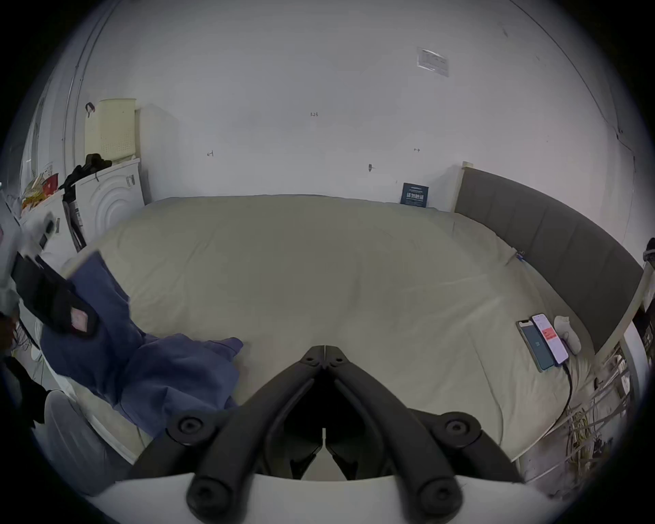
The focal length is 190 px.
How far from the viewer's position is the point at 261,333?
280mm

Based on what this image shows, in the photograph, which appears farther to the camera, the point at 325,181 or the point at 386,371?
the point at 325,181

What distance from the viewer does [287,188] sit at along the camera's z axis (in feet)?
3.52

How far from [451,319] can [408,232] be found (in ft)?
1.29

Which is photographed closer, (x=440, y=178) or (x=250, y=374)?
(x=250, y=374)

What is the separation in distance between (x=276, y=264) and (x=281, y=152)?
835mm

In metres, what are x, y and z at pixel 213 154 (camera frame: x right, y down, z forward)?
(-0.700, -0.668, 0.941)

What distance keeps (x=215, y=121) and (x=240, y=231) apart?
0.89 metres

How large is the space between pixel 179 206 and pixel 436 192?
60.13 inches

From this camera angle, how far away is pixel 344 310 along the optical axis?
1.090 feet

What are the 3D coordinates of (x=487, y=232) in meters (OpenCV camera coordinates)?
(0.725, -0.138, 0.677)

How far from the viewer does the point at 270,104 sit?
0.81 m

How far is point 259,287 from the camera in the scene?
14.31 inches

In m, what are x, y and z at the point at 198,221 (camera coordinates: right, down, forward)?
(-0.503, -0.161, 0.639)

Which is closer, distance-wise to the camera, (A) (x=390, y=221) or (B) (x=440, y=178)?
(A) (x=390, y=221)

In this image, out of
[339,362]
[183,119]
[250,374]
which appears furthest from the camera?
[183,119]

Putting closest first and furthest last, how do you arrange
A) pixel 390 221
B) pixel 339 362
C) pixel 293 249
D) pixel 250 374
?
pixel 339 362 → pixel 250 374 → pixel 293 249 → pixel 390 221

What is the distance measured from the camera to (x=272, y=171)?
1.02m

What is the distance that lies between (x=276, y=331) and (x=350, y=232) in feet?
1.34

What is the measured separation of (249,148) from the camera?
37.14 inches

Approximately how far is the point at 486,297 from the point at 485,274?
0.12m

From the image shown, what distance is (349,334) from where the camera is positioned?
0.955 ft

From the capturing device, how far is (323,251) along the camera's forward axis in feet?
1.61
